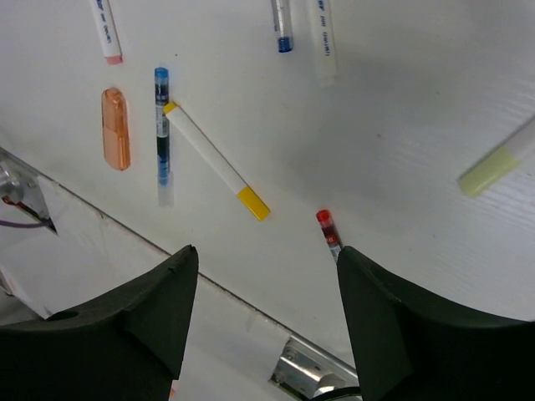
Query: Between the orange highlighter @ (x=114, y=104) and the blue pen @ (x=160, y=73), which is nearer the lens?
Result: The blue pen
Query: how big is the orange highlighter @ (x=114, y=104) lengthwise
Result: 8.3 centimetres
